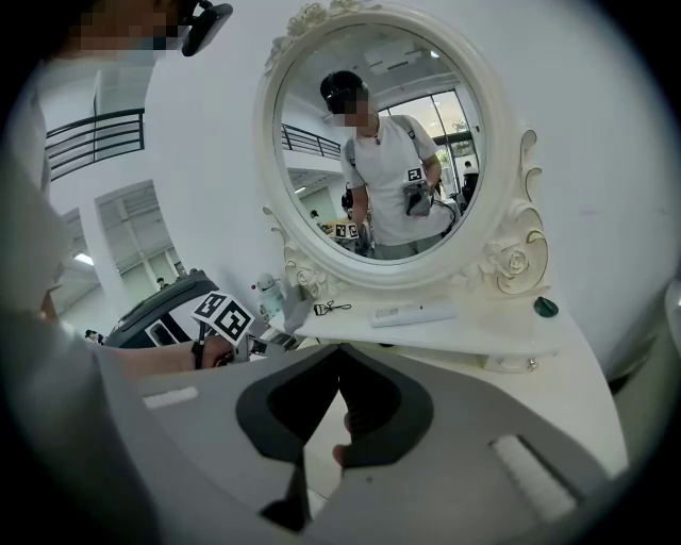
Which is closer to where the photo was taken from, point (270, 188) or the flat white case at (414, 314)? flat white case at (414, 314)
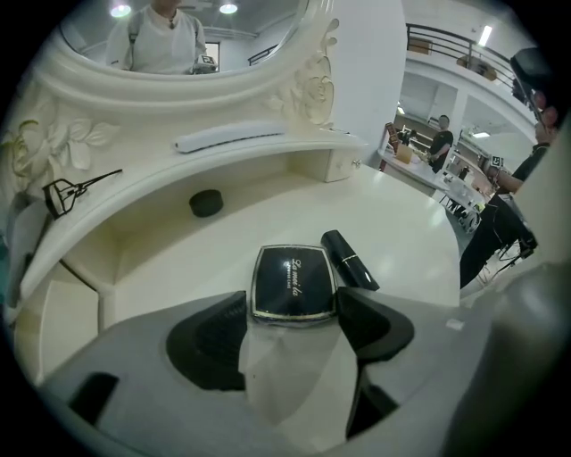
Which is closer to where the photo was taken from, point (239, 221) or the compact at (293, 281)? compact at (293, 281)
